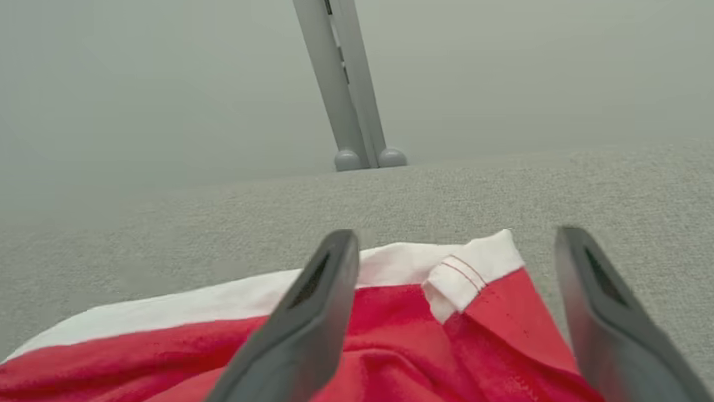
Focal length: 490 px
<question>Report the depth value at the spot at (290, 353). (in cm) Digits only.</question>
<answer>8.0</answer>
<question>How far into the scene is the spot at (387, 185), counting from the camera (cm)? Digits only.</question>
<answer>38.9</answer>
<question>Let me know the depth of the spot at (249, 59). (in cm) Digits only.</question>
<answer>70.5</answer>
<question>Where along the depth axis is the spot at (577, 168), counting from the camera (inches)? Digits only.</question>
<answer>13.7</answer>
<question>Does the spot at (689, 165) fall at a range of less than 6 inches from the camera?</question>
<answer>No</answer>
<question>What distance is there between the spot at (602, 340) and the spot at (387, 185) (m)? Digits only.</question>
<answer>0.315</answer>
